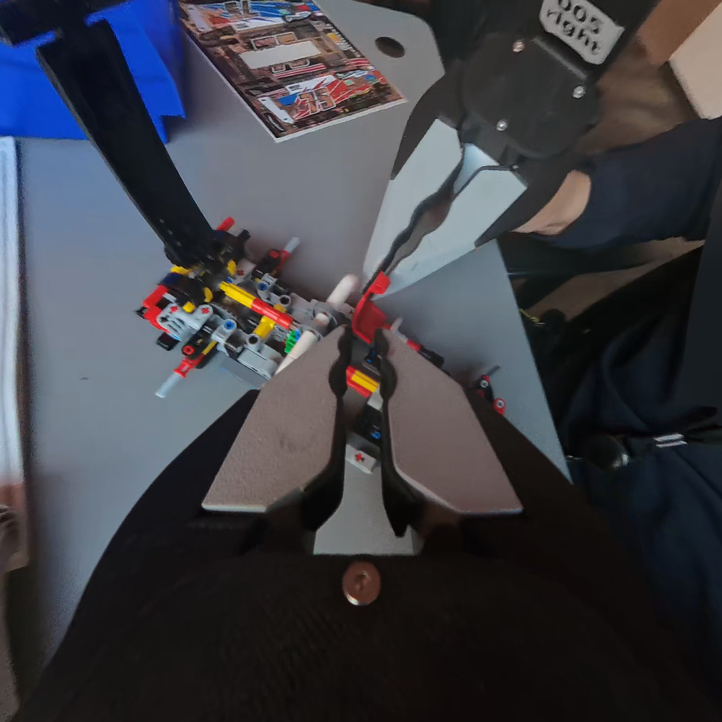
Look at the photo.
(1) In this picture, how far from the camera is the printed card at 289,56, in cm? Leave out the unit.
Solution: 31.8
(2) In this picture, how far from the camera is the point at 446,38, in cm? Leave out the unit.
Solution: 70.0
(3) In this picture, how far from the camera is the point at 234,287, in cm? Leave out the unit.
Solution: 17.9
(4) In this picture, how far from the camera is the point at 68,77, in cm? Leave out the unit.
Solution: 9.6
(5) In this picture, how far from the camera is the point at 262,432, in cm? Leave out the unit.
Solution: 8.2
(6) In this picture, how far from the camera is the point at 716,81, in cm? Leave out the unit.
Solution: 202.7
